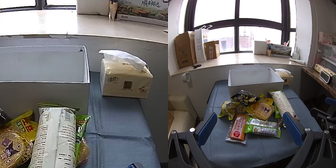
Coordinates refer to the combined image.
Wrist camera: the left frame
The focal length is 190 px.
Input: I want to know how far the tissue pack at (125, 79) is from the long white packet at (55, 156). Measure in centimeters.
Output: 31.9 cm
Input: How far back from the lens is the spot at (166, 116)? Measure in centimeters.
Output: 75.7 cm
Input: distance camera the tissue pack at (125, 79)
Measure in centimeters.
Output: 50.8 cm
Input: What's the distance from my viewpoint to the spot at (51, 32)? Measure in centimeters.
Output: 61.7 cm
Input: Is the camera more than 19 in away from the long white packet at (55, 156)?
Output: nope
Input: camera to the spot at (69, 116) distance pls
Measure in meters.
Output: 0.317 m
